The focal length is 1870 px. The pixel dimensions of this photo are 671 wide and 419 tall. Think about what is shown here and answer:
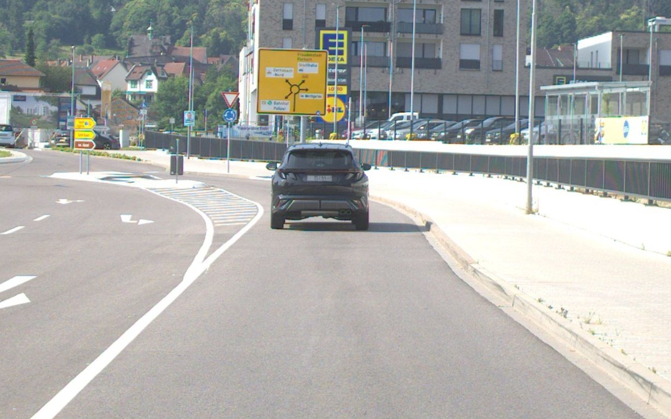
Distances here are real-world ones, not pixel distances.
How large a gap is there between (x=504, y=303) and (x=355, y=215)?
16.0m

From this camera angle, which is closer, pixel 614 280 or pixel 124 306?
pixel 124 306

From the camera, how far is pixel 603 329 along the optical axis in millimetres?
15044

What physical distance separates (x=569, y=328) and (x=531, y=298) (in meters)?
2.78

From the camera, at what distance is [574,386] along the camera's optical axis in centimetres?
1240

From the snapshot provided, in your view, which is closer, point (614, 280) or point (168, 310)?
point (168, 310)

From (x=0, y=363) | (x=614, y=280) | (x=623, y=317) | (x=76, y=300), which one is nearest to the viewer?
(x=0, y=363)

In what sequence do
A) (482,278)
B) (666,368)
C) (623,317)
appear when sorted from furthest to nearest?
(482,278), (623,317), (666,368)

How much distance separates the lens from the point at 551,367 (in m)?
13.4

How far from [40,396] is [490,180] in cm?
4685

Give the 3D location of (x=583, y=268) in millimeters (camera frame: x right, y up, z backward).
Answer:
(3038, -720, -22916)

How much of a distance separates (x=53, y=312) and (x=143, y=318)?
3.46ft

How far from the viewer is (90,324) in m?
16.3

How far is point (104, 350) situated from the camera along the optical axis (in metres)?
14.4

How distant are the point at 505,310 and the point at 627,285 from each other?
7.20 feet

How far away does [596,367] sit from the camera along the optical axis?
44.1 ft

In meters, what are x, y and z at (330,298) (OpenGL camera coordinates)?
(-0.05, -0.92, -19.47)

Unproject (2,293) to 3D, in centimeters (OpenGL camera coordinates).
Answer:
(-354, -89, -1989)

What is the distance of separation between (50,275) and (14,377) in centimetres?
1001

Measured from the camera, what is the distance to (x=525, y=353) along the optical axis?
14168 mm

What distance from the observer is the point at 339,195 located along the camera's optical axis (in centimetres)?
3429

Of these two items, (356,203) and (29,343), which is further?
(356,203)

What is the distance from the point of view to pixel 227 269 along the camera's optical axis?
78.4 ft
